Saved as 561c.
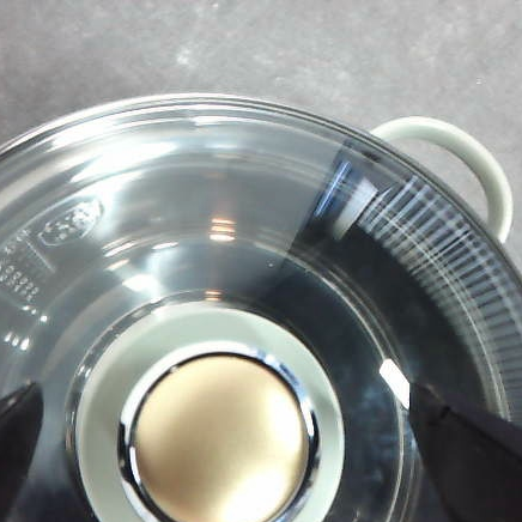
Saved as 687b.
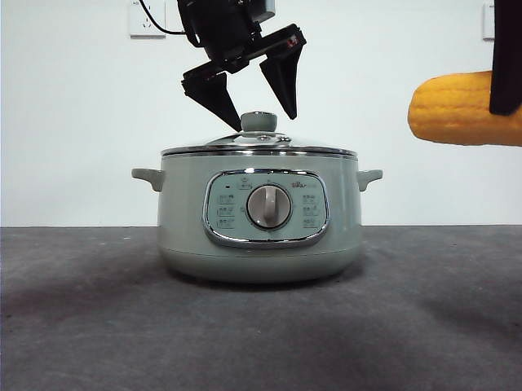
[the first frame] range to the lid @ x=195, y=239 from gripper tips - 4.3 inches.
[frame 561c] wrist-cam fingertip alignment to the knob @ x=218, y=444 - Left by 0.1 inches, then down by 0.4 inches.
